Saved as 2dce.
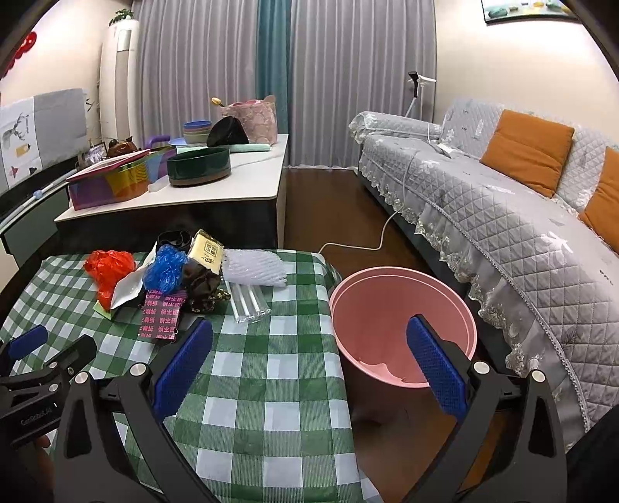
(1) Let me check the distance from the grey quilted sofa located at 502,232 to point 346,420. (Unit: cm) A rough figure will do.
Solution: Approx. 54 cm
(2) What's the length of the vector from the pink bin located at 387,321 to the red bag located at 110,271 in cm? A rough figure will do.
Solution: Approx. 52 cm
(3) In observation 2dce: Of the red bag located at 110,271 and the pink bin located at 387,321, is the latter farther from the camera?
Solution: Yep
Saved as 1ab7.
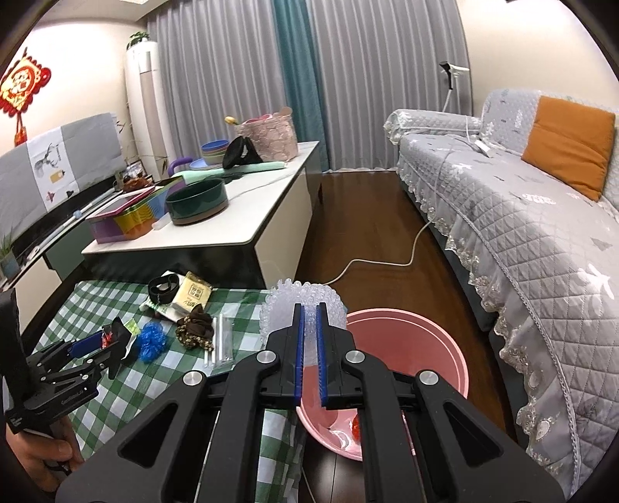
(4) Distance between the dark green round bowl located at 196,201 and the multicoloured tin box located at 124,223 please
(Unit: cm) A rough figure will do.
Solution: Approx. 20 cm
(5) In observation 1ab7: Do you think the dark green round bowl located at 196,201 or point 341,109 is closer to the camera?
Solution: The dark green round bowl located at 196,201
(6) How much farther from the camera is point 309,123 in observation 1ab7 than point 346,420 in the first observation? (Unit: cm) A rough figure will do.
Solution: 167 cm
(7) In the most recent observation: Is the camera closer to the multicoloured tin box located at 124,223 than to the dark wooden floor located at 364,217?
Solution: Yep
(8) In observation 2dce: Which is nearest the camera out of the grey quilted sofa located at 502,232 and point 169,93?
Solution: The grey quilted sofa located at 502,232
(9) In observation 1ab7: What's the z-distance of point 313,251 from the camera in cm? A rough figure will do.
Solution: Approx. 106 cm
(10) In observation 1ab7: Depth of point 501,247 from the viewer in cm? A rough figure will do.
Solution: Approx. 41 cm
